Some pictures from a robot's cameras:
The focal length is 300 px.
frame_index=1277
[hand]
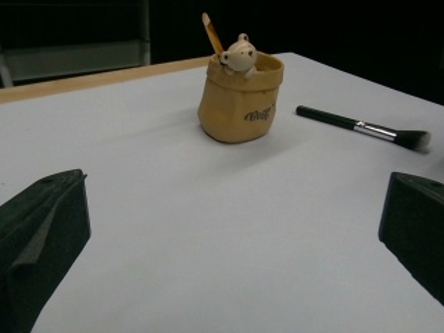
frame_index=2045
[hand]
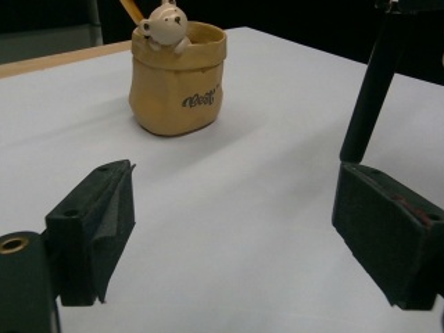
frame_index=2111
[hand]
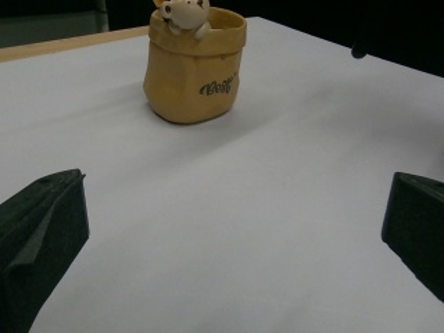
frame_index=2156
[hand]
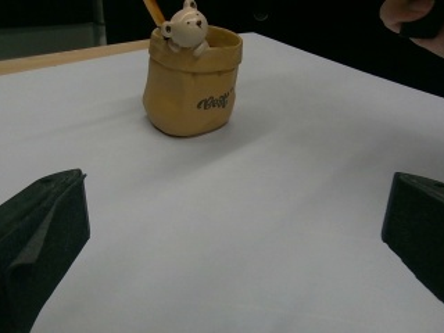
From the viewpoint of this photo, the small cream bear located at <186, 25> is 20.4 centimeters away.
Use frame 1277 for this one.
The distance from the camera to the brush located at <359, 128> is 37.5 centimeters.
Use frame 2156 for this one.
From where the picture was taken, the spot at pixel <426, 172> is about 28.3 centimeters away.
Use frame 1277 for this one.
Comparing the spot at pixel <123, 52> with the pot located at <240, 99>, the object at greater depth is the spot at pixel <123, 52>.
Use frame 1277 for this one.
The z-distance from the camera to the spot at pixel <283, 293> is 18.9 centimeters.
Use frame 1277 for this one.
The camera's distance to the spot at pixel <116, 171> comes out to 26.4 centimeters.
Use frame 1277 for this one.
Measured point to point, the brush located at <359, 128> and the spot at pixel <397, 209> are 31.8 centimeters apart.
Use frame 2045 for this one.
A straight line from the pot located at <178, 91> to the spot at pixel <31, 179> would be 12.5 centimeters long.
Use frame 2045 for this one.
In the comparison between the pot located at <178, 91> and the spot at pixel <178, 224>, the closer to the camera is the spot at pixel <178, 224>.
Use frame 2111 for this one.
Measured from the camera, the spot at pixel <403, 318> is 15.3 centimeters away.
